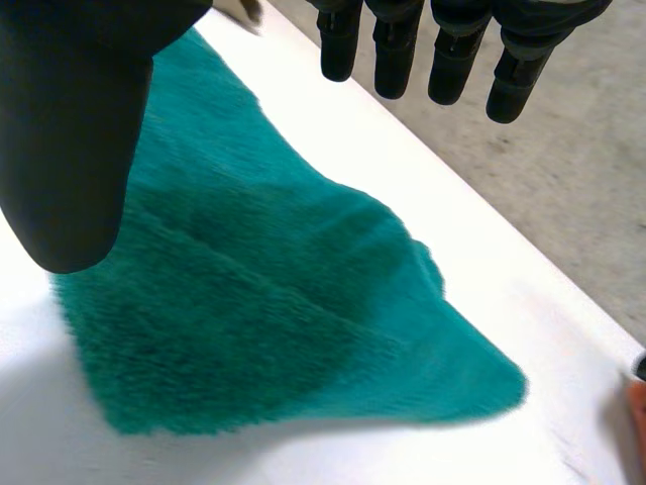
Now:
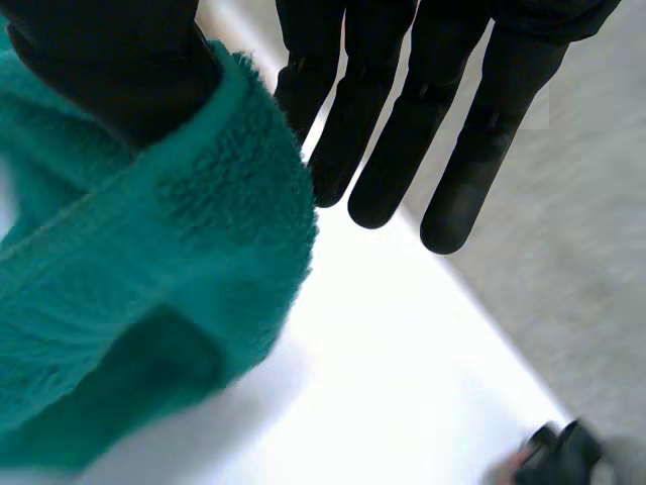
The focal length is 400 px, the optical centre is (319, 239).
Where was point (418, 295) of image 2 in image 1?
[460, 211]
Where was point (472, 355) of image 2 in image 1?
[535, 279]
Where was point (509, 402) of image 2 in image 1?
[588, 332]
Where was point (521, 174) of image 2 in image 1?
[562, 61]
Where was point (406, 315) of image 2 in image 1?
[452, 231]
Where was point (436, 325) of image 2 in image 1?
[488, 245]
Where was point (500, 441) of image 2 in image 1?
[596, 373]
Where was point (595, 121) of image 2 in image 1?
out of view
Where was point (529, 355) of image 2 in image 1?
[591, 281]
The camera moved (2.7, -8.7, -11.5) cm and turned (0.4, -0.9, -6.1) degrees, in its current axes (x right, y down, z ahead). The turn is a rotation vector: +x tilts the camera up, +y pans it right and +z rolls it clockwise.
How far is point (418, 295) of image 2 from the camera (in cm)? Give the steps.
Same point in image 1: (460, 211)
Lens distortion: small
Corrected for the turn = (460, 211) rotated by (-0.4, 0.9, 6.1) degrees = (469, 229)
Parallax in y = 229 - 295 = -66 px
Pixels from centre = 229 - 239 = -10 px
Depth = (focal length · move down - pixels from centre · move ahead) / parallax = (400 · (-8.7) - (-10) · (-11.5)) / (-66) = (-3480 - 115) / (-66) = -3595 / (-66) = 54.5 cm
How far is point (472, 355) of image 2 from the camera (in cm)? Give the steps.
Same point in image 1: (535, 279)
Lens distortion: small
Corrected for the turn = (535, 279) rotated by (-0.4, 0.9, 6.1) degrees = (538, 305)
Parallax in x = 538 - 472 = 66 px
Pixels from centre = 538 - 319 = 219 px
Depth = (focal length · move right - pixels from centre · move ahead) / parallax = (400 · 2.7 - 219 · (-11.5)) / 66 = (1080 - (-2518.5)) / 66 = 3598.5 / 66 = 54.5 cm
